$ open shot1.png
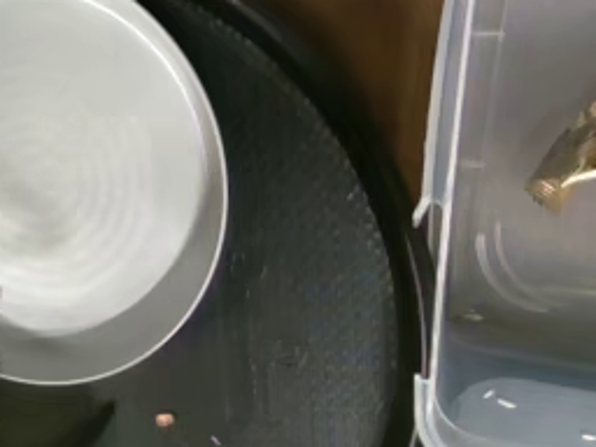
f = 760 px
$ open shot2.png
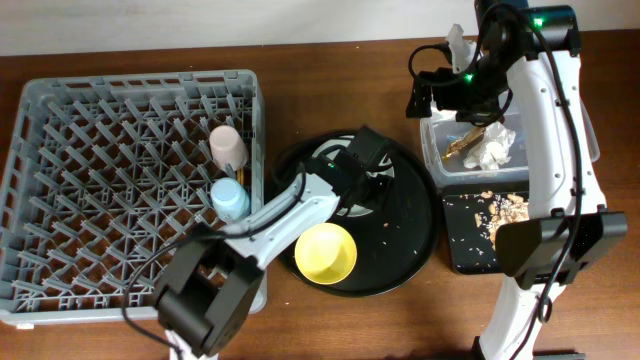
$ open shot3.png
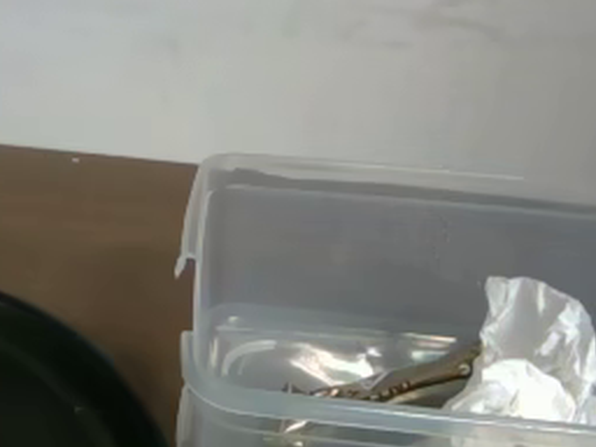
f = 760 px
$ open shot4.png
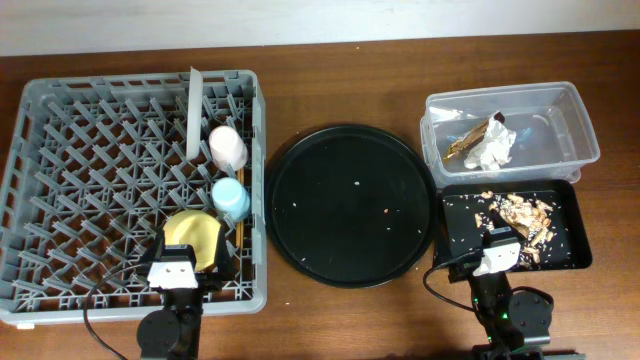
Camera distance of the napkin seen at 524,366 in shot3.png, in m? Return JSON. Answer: {"estimate_m": 0.312}
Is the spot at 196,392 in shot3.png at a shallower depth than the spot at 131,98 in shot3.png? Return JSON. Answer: {"estimate": true}
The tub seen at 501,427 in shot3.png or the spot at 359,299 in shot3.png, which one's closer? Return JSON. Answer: {"estimate": "tub seen at 501,427 in shot3.png"}
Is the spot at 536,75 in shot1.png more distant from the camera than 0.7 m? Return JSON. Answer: {"estimate": false}
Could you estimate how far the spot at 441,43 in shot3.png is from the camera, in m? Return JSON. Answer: {"estimate_m": 0.596}
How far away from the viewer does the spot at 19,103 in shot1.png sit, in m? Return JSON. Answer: {"estimate_m": 0.321}
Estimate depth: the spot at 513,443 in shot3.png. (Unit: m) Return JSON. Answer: {"estimate_m": 0.243}
